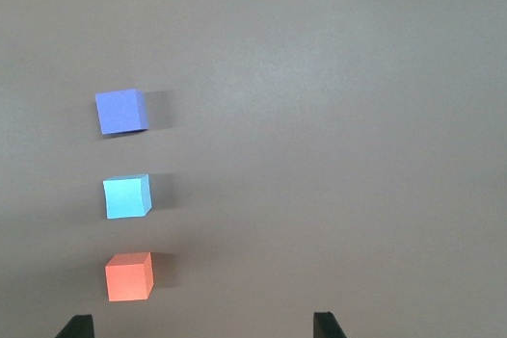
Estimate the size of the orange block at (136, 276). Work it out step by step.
Actual size ≈ 7.5 cm
Opposite edges: (106, 279), (153, 275)
Apparent size = √((153 − 106)² + (279 − 275)²) = 47 px
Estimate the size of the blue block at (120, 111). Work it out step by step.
Actual size ≈ 7.0 cm
Opposite edges: (98, 114), (145, 108)
Apparent size = √((145 − 98)² + (114 − 108)²) = 47 px
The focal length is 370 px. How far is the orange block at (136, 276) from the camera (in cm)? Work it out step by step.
Depth = focal length × actual size / apparent size = 370 × 7.5 / 47 = 59.0 cm
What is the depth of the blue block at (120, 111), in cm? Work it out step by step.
Depth = focal length × actual size / apparent size = 370 × 7.0 / 47 = 55.1 cm
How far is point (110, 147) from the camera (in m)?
0.624
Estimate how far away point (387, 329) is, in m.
0.683
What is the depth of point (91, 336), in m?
0.153
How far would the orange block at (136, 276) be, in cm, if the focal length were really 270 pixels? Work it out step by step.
Depth = focal length × actual size / apparent size = 270 × 7.5 / 47 = 43.1 cm
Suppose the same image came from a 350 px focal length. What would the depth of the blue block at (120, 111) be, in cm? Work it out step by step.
Depth = focal length × actual size / apparent size = 350 × 7.0 / 47 = 52.1 cm
